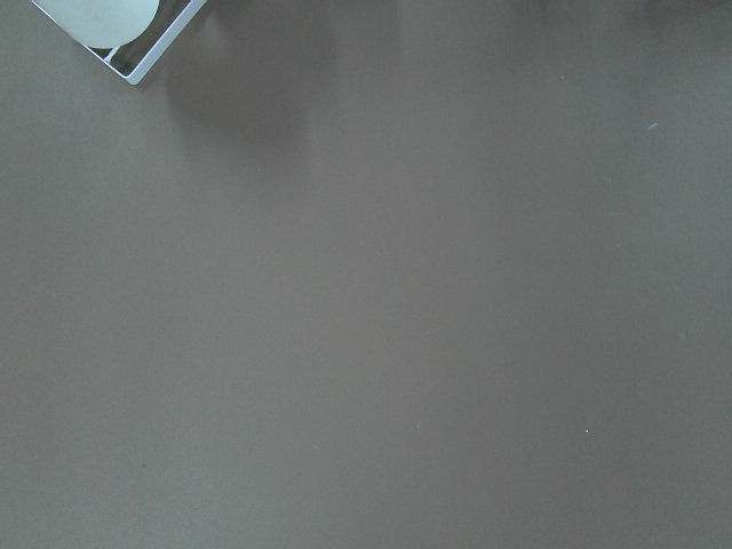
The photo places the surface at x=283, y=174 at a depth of 43.3 centimeters.
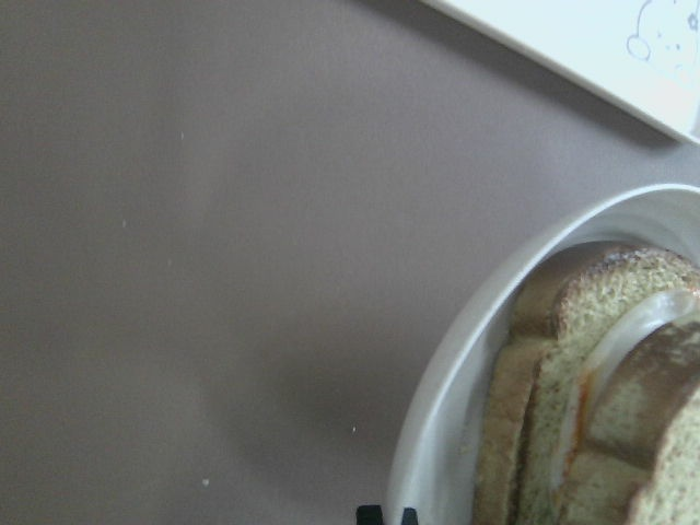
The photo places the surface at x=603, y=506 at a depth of 12.7 centimeters.
